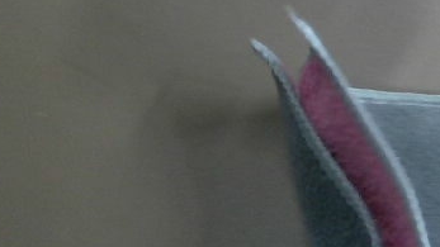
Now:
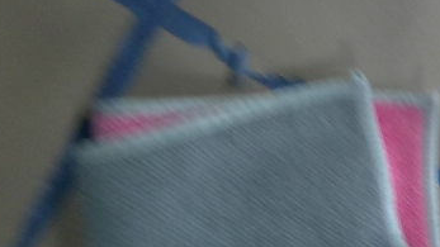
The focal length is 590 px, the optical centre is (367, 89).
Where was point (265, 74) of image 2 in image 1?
out of view
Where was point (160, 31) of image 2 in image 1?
out of view
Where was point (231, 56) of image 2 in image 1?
out of view
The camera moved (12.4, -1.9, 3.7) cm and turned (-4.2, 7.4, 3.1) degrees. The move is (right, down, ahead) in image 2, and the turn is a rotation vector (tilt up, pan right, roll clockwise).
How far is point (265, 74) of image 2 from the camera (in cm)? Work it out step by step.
Match in image 1: out of view, so can't triangulate
Depth by eye ≈ 24.2 cm
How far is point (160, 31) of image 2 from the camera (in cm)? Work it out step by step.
Match in image 1: out of view, so can't triangulate
Depth by eye ≈ 22.9 cm
